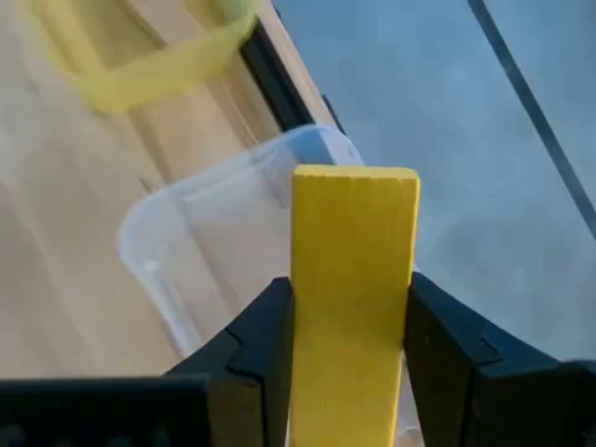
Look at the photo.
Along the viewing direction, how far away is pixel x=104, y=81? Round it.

Somewhere near 28 cm.

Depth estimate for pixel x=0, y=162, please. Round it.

It's 25 cm away.

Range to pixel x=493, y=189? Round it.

Roughly 147 cm.

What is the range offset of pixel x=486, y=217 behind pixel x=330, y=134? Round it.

Pixel x=486, y=217 is farther by 112 cm.

